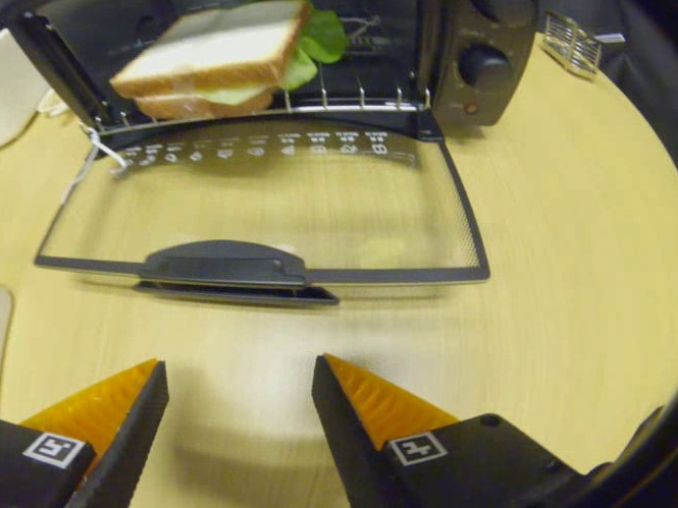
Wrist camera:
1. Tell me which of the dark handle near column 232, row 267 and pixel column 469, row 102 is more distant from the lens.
pixel column 469, row 102
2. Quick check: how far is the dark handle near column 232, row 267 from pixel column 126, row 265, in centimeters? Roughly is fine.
6 centimeters
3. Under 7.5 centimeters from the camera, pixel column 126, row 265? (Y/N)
N
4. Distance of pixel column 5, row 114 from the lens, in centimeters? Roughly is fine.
21 centimeters
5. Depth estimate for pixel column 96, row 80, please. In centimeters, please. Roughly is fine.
17 centimeters
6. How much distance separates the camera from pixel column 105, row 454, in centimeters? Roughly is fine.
6 centimeters
